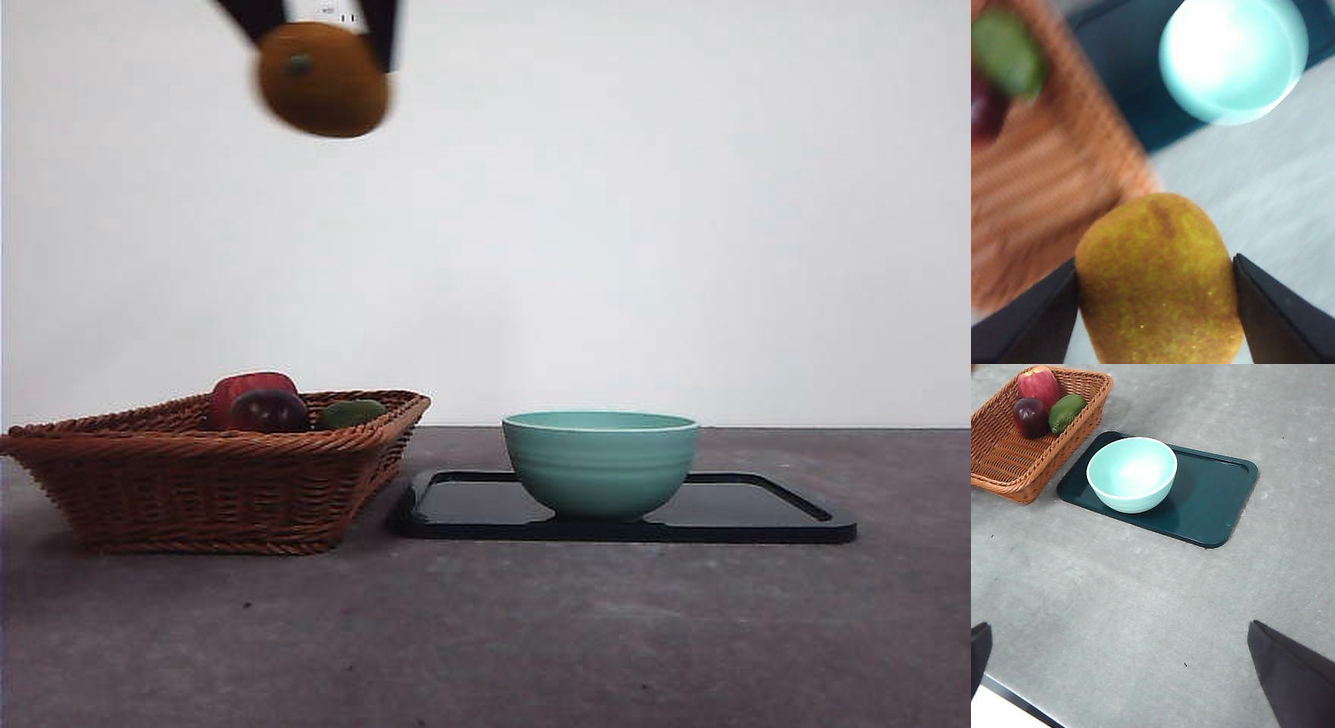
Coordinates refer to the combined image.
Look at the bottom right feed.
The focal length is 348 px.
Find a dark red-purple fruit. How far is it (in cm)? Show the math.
Pixel: (1030, 416)
Opposite edges: (1014, 419), (1048, 417)
Size in pixels = √((1048 - 1014)² + (419 - 417)²) = 34 px
Physical size ≈ 5.5 cm
Depth = focal length · physical size / size in pixels = 348 · 5.5 / 34 = 56.3 cm
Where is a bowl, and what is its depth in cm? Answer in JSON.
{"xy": [1131, 472], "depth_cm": 50.6}
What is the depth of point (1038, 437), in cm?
60.0
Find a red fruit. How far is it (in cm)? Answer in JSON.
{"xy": [1040, 383], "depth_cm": 59.4}
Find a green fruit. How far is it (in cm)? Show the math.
Pixel: (1066, 410)
Opposite edges: (1049, 426), (1080, 395)
Size in pixels = √((1080 - 1049)² + (426 - 395)²) = 44 px
Physical size ≈ 7.3 cm
Depth = focal length · physical size / size in pixels = 348 · 7.3 / 44 = 57.7 cm
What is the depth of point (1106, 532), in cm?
47.9
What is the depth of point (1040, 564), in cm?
46.1
